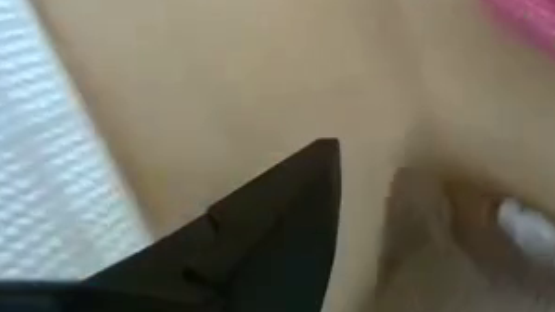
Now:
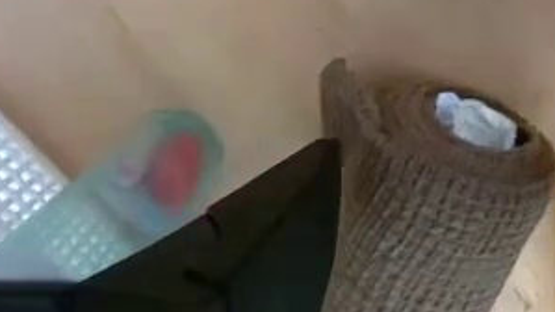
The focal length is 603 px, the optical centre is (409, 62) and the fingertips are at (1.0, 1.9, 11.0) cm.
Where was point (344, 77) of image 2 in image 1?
[423, 182]
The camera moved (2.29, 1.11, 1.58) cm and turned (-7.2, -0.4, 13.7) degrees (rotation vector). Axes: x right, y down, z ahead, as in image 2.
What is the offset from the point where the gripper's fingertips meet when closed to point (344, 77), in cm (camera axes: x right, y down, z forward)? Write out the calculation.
In image 1: (423, 182)
Lens distortion: small
With the camera's turn undone = (423, 182) rotated by (7.2, 0.4, -13.7) degrees = (446, 98)
Disparity in x = 446 − 344 = 102 px
Pixels from centre = 446 − 409 = 37 px
Depth = (focal length × move right − pixels from centre × move ahead) ÷ disparity = (603 × 2.29 − 37 × 1.58) ÷ 102 = (1380.87 − 58.46) ÷ 102 = 1322.41 ÷ 102 = 13.0 cm
Right of the camera = (x − centre x) × depth ÷ focal length = (344 − 409) × 13.0 ÷ 603 = -1.4 cm
Down from the camera = (y − centre y) × depth ÷ focal length = (77 − 62) × 13.0 ÷ 603 = 0.3 cm
Offset = (right, down, depth) − fingertips = (-1.4, 0.3, 13.0) − (1.0, 1.9, 11.0) = (-2.4, -1.6, 2.0) cm
If I closed now, would that point be between the fingertips? no
